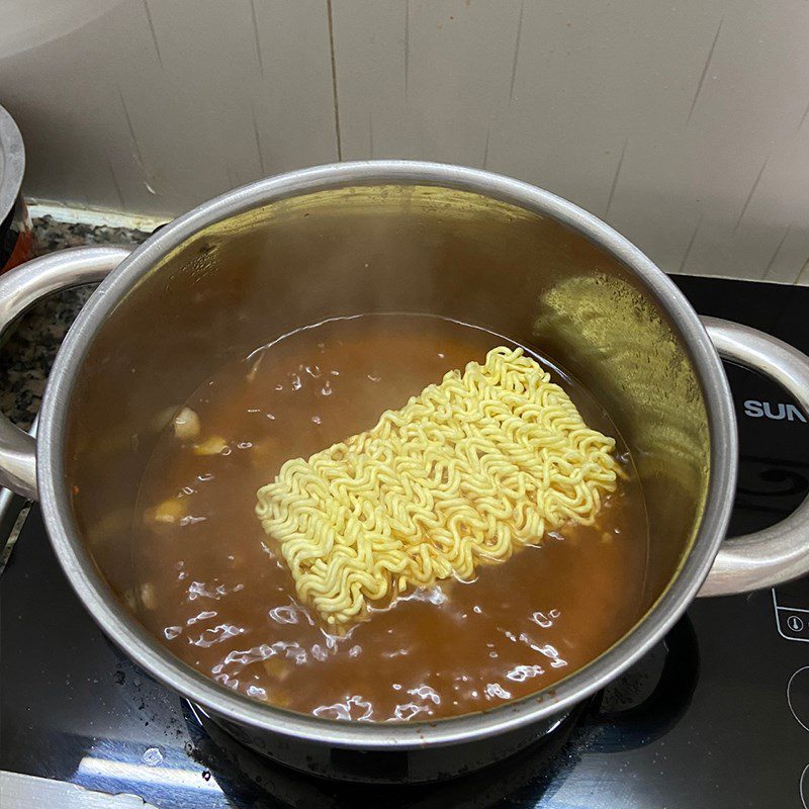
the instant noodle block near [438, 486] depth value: 45.7 centimeters.
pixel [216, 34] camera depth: 46.7 centimeters.
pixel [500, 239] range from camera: 45.6 centimeters.
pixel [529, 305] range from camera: 48.5 centimeters.
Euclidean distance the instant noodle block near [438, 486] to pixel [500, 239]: 9.2 centimeters.
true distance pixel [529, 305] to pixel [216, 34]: 15.4 centimeters.
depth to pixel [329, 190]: 43.3 centimeters.
